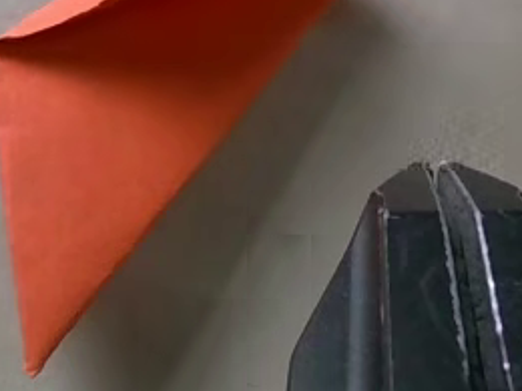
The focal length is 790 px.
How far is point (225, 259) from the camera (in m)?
0.160
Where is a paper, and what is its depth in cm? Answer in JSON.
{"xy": [119, 83], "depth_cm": 15.2}
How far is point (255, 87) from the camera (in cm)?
17.6
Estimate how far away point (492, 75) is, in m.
0.217
